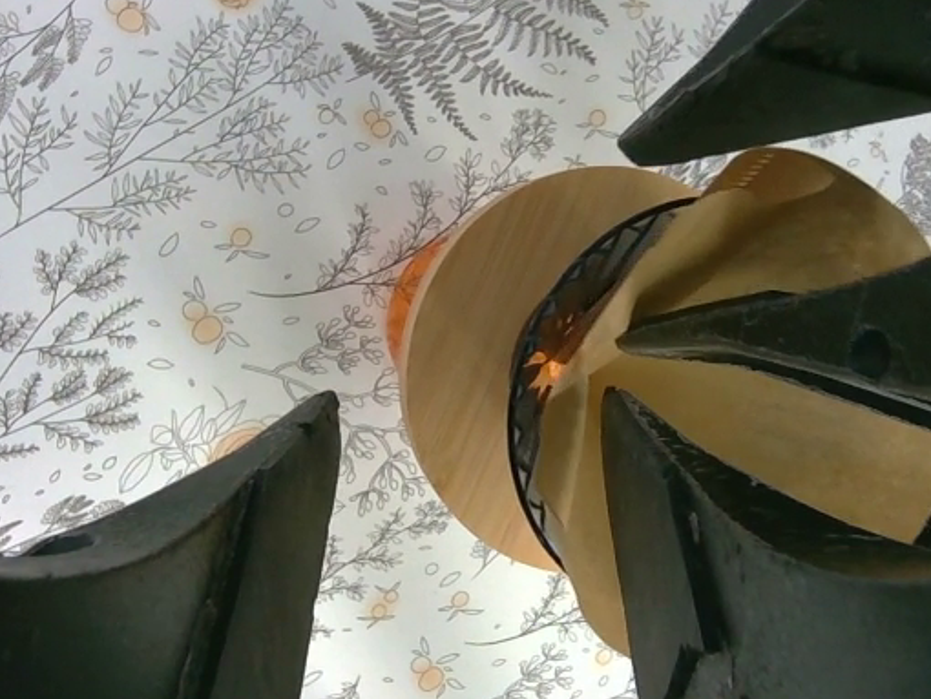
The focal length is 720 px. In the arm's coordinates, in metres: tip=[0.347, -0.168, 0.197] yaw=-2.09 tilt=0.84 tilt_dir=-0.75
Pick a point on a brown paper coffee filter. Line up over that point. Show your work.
Brown paper coffee filter: pixel (785, 223)
Where the gripper would land: (429, 382)
Gap right in the image ≈ 0.067 m
Gap up in the image ≈ 0.040 m
Image right, in the arm's axes = (cos(yaw), sin(yaw)) = (cos(-2.09), sin(-2.09)) = (-0.496, -0.868)
Image up, in the arm's axes = (-sin(yaw), cos(yaw)) = (0.868, -0.496)
Move = gap right * image right + gap up * image up = 0.067 * (-0.496, -0.868) + 0.040 * (0.868, -0.496) = (0.001, -0.078) m
Target = tip + move = (0.347, -0.168) + (0.001, -0.078) = (0.348, -0.246) m
Distance to move = sqrt(0.001^2 + (-0.078)^2) = 0.078 m
Lined up before moving (within 0.02 m)? 0.078 >= 0.02, so no
